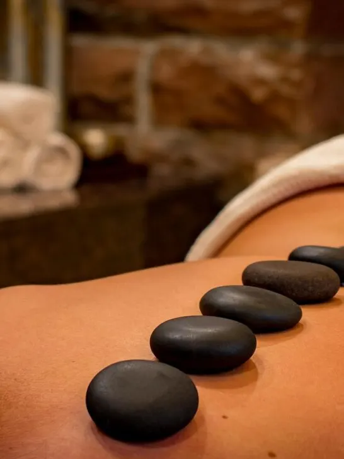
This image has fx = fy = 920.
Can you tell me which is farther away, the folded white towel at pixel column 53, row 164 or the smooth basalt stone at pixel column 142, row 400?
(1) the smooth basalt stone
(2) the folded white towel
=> 2
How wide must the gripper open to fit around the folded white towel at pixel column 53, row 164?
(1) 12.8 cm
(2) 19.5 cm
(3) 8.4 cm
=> 3
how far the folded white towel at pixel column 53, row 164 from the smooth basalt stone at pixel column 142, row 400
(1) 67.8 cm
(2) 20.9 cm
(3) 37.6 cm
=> 1
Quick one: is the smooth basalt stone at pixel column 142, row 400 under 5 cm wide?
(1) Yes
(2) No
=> 2
